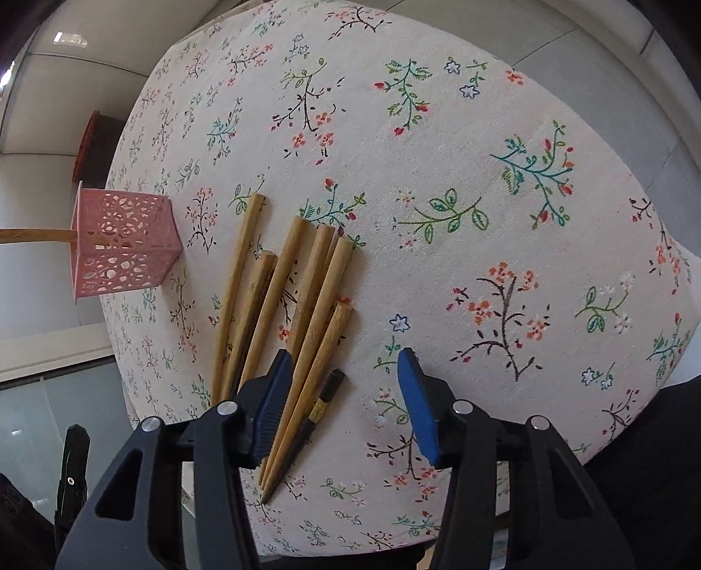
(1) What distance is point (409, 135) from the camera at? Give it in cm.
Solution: about 11.7 centimeters
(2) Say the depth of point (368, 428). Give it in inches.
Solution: about 5.7 inches
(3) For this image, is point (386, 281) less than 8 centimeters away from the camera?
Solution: no
